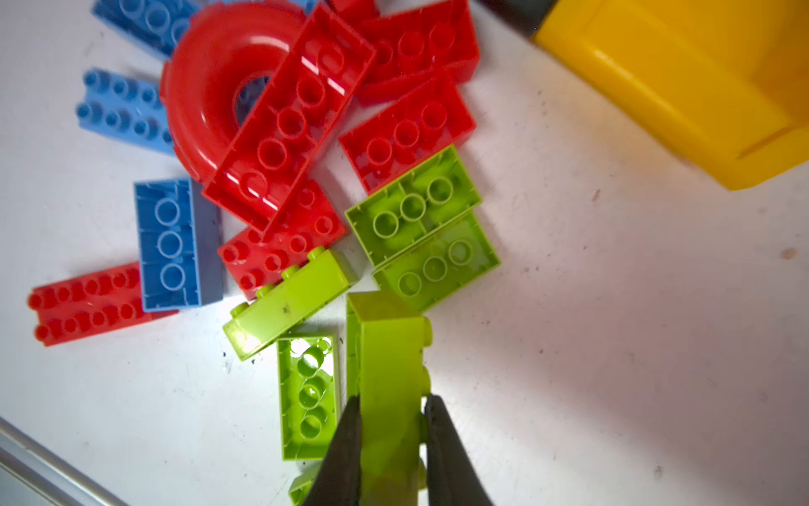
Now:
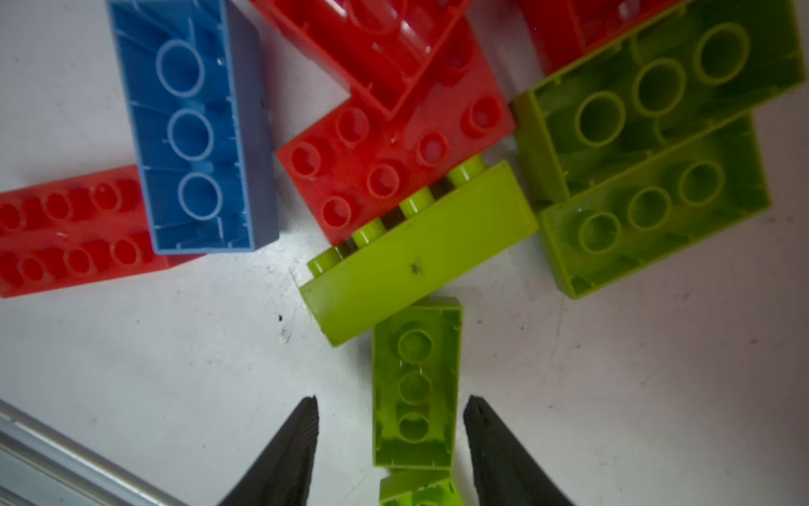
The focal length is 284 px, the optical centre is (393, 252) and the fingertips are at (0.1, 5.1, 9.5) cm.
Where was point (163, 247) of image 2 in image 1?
[149, 307]
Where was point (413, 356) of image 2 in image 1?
[305, 373]
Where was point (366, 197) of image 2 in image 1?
[264, 272]
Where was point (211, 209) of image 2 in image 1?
[178, 284]
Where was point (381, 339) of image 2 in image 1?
[283, 362]
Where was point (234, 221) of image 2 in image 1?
[192, 290]
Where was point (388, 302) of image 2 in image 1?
[271, 331]
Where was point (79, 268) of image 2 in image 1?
[98, 323]
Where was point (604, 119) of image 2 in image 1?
[392, 223]
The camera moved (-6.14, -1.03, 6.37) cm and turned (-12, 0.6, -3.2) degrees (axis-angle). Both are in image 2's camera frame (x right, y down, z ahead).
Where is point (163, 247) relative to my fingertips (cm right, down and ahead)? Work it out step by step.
In image 1: (149, 307)
Lens distortion: small, but non-square pixels can throw off triangulation
Depth ≈ 8.9 cm
Right of the camera = (x - centre x) · depth / focal length = (163 - 393) · 8.9 / 284 = -7.2 cm
Down from the camera = (y - centre y) · depth / focal length = (247 - 252) · 8.9 / 284 = -0.2 cm
From the fingertips = (right, down, depth) - fingertips = (-7.2, -0.2, 8.9) - (0.1, 5.1, 9.5) = (-7.3, -5.3, -0.6) cm
Would closing now pinch that exact spot? no
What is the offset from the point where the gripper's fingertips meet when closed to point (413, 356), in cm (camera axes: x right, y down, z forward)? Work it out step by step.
In image 1: (305, 373)
Lens distortion: small
Corrected for the turn = (305, 373) rotated by (12, -0.6, 3.2) degrees = (303, 303)
Shift in x = 303 - 413 = -110 px
Pixels from centre = 303 - 393 = -90 px
Depth = (focal length · move right - pixels from centre · move ahead) / shift = (284 · (-6.14) - (-90) · 6.37) / (-110) = (-1743.76 - (-573.3)) / (-110) = -1170.46 / (-110) = 10.6 cm
Right of the camera ≈ 0.7 cm
Down from the camera ≈ 3.6 cm
From the fingertips = (right, down, depth) - fingertips = (0.7, 3.6, 10.6) - (0.1, 5.1, 9.5) = (0.6, -1.5, 1.1) cm
Would closing now pinch that exact spot? no
